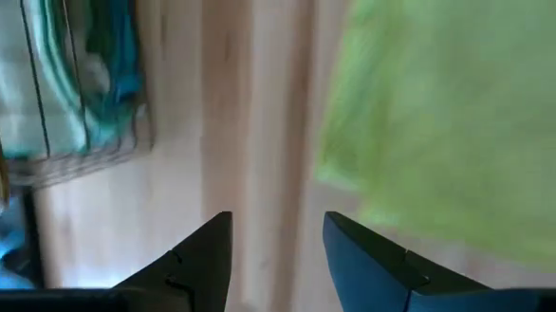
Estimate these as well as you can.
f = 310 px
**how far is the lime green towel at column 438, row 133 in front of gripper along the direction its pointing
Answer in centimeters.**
Approx. 5.1 cm.

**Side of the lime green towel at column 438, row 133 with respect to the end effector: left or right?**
Going by the photo, right.

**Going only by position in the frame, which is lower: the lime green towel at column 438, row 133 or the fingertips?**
The fingertips are lower in the frame.

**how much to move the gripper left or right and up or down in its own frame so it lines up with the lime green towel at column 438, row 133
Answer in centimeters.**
Move 8.0 cm right and 2.3 cm up.

